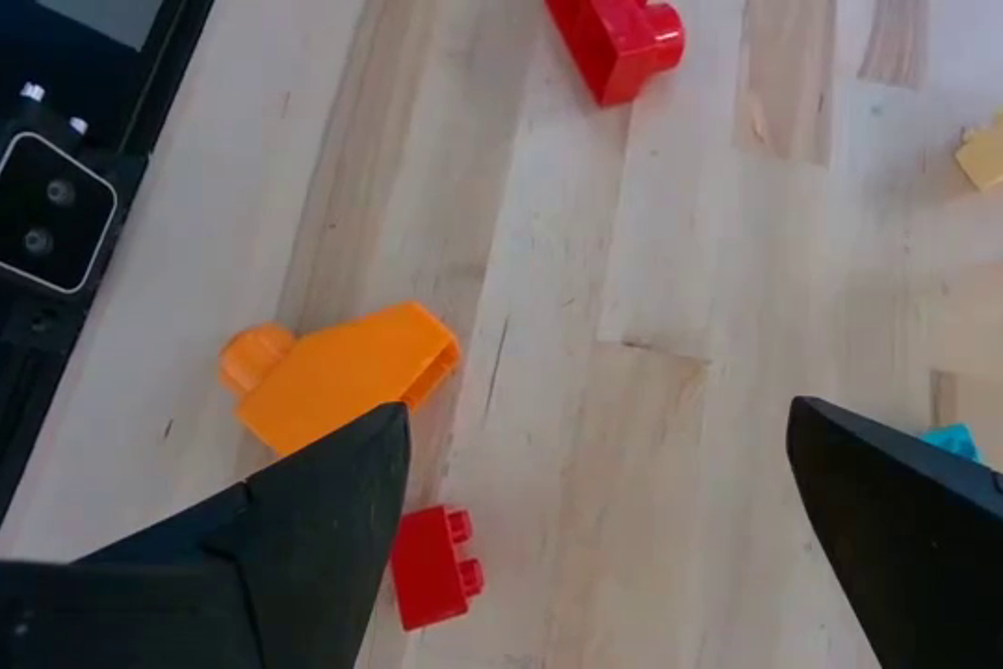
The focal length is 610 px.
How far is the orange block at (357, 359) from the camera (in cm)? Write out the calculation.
True size ≈ 6.8 cm
Edges: (239, 402), (446, 328)
Size in pixels = sqrt((446 - 239)^2 + (402 - 328)^2) = 220 px
Distance = focal length * true size / size in pixels = 610 * 6.8 / 220 = 18.9 cm
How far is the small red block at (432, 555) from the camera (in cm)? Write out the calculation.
True size ≈ 3.2 cm
Edges: (423, 509), (447, 620)
Size in pixels = sqrt((447 - 423)^2 + (620 - 509)^2) = 114 px
Distance = focal length * true size / size in pixels = 610 * 3.2 / 114 = 17.1 cm
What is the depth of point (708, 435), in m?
0.224
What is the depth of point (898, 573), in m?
0.079
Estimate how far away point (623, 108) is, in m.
0.260
